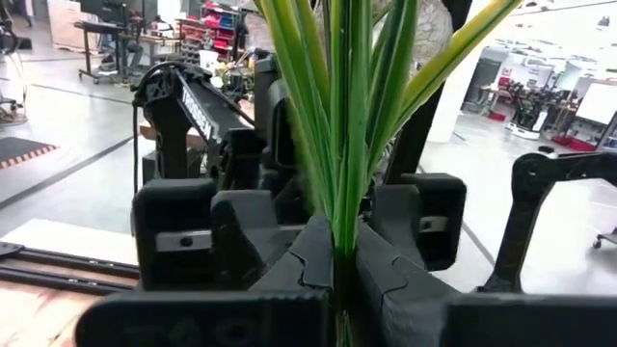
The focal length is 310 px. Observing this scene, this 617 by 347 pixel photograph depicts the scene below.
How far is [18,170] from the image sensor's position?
255.3cm

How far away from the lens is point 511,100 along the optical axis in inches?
186.66

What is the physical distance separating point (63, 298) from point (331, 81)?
732mm

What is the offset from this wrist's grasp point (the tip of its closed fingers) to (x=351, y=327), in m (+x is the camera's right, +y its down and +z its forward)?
(0.002, 0.024, -0.020)

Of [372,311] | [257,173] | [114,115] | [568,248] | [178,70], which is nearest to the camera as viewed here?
[372,311]

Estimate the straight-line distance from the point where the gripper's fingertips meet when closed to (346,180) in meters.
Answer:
0.028

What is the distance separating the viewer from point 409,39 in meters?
0.085

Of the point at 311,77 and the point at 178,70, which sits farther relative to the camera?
the point at 178,70

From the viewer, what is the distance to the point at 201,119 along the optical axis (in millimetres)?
361

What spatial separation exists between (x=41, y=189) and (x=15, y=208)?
0.302 metres

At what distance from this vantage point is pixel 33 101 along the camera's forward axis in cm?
389.7

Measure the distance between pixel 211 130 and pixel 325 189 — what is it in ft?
0.887

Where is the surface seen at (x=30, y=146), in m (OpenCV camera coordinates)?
(-2.652, -0.277, 2.924)

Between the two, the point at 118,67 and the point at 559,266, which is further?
the point at 118,67

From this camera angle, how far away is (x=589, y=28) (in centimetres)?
413.0

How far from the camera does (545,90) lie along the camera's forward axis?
4.477m

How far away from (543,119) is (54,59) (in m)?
7.449

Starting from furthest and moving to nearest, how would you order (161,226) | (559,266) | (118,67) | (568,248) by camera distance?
(118,67) > (568,248) > (559,266) > (161,226)

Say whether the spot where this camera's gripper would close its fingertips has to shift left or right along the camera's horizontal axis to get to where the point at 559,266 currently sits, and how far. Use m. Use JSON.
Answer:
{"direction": "right", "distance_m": 2.090}

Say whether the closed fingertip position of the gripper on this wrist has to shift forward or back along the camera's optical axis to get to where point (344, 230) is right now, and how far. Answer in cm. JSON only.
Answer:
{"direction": "back", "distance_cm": 2.0}

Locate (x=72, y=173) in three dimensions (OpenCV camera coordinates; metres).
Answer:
(-2.094, -0.020, 2.722)

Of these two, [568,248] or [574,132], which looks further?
[574,132]

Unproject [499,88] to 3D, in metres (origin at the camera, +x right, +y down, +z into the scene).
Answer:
(2.939, -1.368, 4.807)

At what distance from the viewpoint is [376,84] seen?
0.086 m

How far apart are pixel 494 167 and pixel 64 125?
17.416 ft

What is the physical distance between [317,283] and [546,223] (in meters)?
4.166

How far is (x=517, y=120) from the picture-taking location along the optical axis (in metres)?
4.713
